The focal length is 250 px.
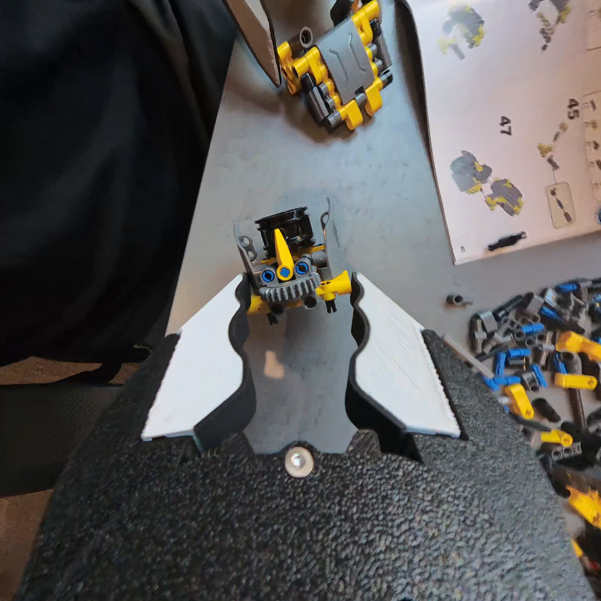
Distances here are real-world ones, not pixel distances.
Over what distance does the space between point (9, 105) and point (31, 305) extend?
127mm

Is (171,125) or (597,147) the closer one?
(597,147)

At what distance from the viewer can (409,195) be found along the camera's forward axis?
17.5 cm

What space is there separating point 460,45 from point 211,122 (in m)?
0.23

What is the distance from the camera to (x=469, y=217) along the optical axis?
0.573 feet

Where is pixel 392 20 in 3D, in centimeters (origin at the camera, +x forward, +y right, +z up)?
(17.0, 6.2, 18.8)

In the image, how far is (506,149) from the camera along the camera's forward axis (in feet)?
0.56

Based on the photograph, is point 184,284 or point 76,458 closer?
point 76,458

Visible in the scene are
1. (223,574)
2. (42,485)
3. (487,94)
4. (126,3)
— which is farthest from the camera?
(42,485)

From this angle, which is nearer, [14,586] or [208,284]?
[208,284]

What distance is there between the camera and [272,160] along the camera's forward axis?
17.4cm

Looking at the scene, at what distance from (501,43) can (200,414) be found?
0.854ft

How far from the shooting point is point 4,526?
886mm

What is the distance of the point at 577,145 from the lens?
0.17 meters

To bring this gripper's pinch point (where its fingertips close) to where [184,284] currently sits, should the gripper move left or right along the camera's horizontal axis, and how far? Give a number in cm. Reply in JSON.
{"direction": "left", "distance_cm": 8.1}

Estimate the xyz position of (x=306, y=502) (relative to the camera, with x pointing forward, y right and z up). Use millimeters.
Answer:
(46, 1, -37)

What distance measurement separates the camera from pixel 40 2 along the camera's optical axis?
0.480ft

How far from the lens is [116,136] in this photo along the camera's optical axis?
0.629 feet

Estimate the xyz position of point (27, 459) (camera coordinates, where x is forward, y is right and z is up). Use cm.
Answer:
(21.7, -23.5, -13.7)

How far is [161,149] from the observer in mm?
224

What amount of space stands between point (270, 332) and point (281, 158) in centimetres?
12.1

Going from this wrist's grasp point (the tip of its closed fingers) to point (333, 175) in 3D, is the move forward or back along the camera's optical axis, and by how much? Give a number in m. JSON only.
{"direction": "forward", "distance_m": 0.022}

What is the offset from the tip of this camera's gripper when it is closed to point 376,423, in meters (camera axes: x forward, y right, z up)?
(-0.085, 0.021, -0.047)

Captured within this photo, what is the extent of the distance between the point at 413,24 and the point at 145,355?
436mm

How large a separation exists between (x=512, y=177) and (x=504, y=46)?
3.10 inches

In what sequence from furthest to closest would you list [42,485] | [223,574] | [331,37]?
[42,485], [331,37], [223,574]

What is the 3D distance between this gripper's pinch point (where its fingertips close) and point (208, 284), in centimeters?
6.9
